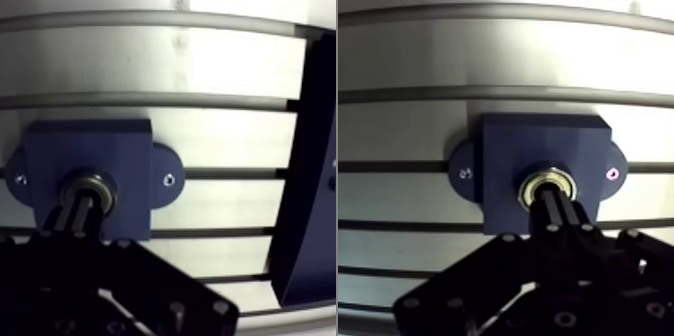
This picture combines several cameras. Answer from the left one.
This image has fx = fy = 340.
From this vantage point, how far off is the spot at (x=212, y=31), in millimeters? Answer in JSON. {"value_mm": 189}
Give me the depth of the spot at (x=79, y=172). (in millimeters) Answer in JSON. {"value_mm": 190}
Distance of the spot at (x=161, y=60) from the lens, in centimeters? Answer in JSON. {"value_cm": 19.5}
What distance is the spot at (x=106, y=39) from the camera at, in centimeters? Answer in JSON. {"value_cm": 18.6}
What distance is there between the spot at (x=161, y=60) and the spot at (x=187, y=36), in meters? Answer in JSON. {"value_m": 0.021}
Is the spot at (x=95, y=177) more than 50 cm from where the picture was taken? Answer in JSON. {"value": false}
